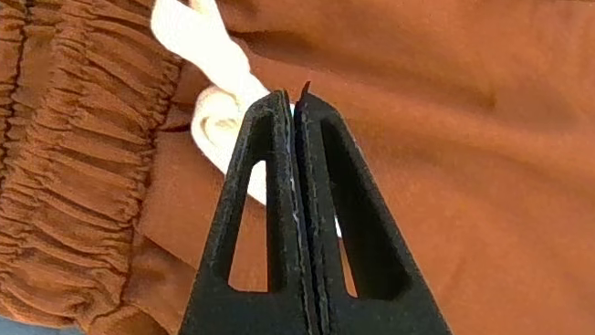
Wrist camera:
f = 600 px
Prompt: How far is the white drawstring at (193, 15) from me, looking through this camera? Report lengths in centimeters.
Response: I'd say 15.6 cm.

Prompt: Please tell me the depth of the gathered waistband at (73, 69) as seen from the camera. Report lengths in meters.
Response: The depth is 0.172 m.

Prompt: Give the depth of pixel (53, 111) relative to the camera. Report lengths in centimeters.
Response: 17.1 cm from the camera.

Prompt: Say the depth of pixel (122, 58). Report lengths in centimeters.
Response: It's roughly 17.7 cm from the lens.

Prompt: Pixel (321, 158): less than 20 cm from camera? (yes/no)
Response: yes

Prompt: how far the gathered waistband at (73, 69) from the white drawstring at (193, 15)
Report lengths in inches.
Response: About 1.7 in apart.

